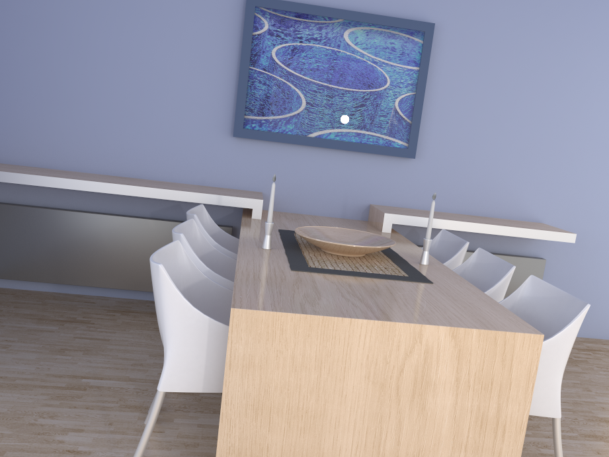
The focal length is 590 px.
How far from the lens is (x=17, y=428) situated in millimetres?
2300

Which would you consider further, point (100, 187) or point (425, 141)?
point (425, 141)

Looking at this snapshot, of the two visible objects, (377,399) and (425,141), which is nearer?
(377,399)

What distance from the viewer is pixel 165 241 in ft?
13.0

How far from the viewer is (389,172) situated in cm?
411

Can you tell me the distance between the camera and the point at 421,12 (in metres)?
3.95

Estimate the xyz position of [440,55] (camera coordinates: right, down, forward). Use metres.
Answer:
(0.93, -1.19, 4.01)

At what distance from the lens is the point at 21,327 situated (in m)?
3.34

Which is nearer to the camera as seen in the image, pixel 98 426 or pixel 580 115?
pixel 98 426

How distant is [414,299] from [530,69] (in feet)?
8.76

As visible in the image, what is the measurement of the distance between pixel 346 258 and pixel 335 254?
0.07 metres

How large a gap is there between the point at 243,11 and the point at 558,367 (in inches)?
115

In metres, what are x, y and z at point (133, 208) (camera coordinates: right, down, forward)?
(-1.16, -0.13, 4.00)

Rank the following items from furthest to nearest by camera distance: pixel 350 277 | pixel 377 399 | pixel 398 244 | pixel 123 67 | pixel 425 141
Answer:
pixel 425 141 → pixel 123 67 → pixel 398 244 → pixel 350 277 → pixel 377 399

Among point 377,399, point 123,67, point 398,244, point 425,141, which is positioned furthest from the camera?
point 425,141

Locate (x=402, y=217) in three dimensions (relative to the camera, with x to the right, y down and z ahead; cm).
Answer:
(62, -7, 370)

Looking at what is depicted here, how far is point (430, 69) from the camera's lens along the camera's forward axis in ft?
13.2

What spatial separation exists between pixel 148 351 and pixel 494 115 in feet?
9.14

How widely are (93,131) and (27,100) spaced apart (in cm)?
45

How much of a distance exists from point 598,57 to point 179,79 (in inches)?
115

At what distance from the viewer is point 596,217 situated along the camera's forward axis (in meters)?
4.30

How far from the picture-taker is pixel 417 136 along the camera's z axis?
401cm

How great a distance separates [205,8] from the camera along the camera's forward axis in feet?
12.6
